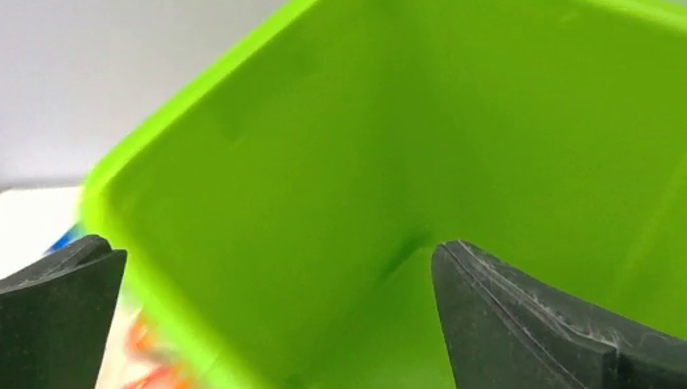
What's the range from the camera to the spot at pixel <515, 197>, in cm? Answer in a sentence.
The spot at pixel <515, 197> is at a depth of 49.4 centimetres.

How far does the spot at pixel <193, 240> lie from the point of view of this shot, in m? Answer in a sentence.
From where the picture was taken, the spot at pixel <193, 240> is about 0.381 metres away.

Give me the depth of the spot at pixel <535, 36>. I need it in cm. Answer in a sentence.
From the lens, the spot at pixel <535, 36> is about 37.0 centimetres away.

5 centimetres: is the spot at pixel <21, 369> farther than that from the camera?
yep

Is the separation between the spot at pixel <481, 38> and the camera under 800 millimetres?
yep

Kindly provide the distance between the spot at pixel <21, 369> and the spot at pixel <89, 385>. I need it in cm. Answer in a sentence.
The actual distance between the spot at pixel <21, 369> and the spot at pixel <89, 385> is close to 3.8 centimetres.

